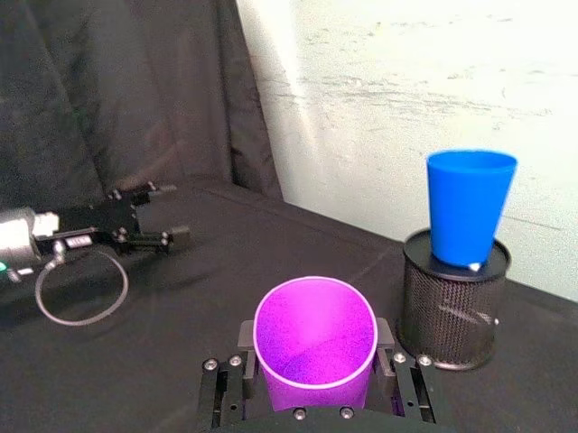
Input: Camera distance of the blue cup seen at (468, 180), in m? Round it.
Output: The estimated depth of the blue cup seen at (468, 180) from the camera is 0.25m.
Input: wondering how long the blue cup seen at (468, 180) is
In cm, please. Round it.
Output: Along its longest axis, the blue cup seen at (468, 180) measures 9cm.
